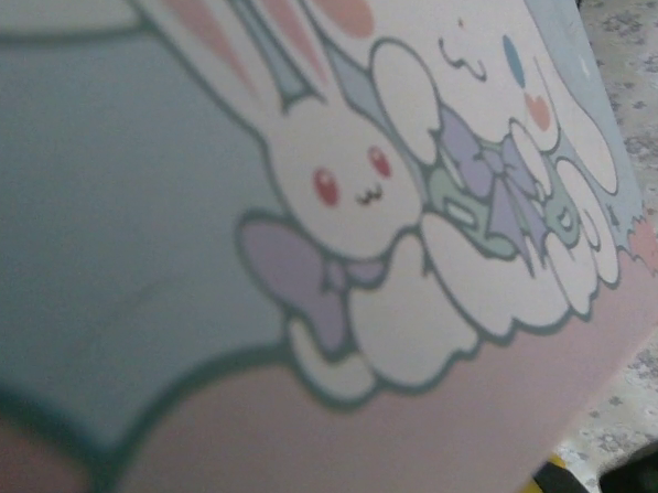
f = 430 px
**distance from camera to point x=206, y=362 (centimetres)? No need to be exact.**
Approximately 5 centimetres

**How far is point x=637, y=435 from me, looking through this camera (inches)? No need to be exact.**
Approximately 21 inches

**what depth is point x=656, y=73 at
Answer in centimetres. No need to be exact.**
Approximately 58 centimetres

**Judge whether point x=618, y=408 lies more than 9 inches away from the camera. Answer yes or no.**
Yes

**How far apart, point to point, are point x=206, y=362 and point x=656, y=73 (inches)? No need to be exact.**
Approximately 30 inches

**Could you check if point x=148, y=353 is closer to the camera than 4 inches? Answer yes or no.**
Yes

